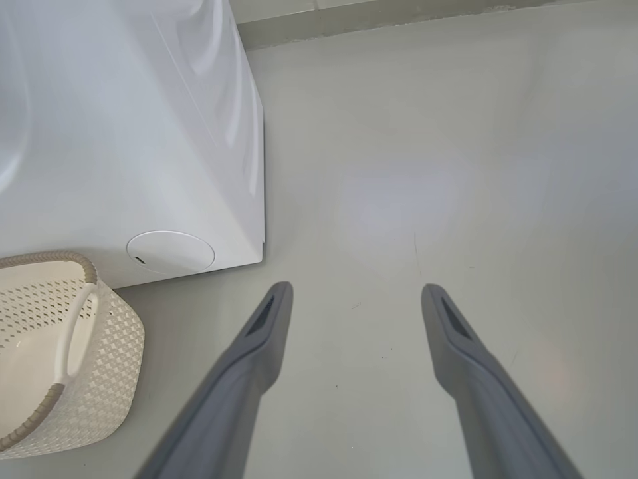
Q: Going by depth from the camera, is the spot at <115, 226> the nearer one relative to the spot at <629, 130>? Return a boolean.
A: True
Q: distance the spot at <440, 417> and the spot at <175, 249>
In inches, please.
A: ~14.6 inches.
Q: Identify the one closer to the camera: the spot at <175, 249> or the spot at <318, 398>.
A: The spot at <318, 398>.
